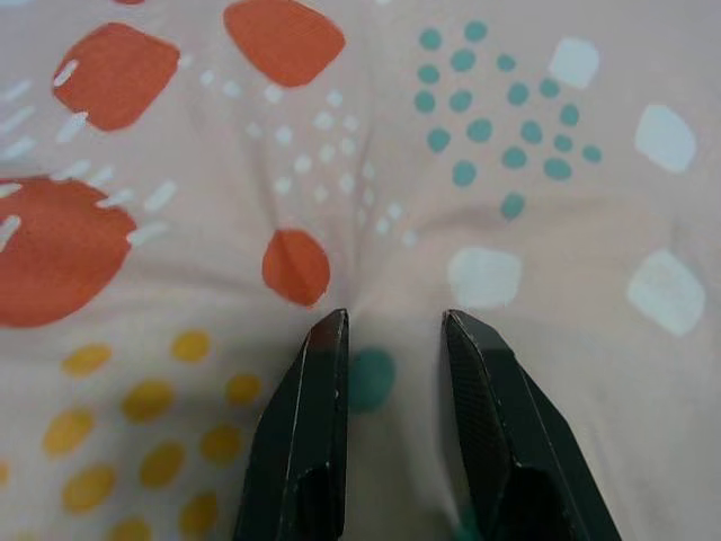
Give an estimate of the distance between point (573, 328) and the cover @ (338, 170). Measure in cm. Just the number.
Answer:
7.0
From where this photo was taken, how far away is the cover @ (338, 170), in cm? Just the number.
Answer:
11.4
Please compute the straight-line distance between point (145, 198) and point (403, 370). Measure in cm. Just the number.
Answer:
7.2
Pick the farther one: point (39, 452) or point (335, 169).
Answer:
point (335, 169)
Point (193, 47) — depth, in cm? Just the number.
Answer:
11.6
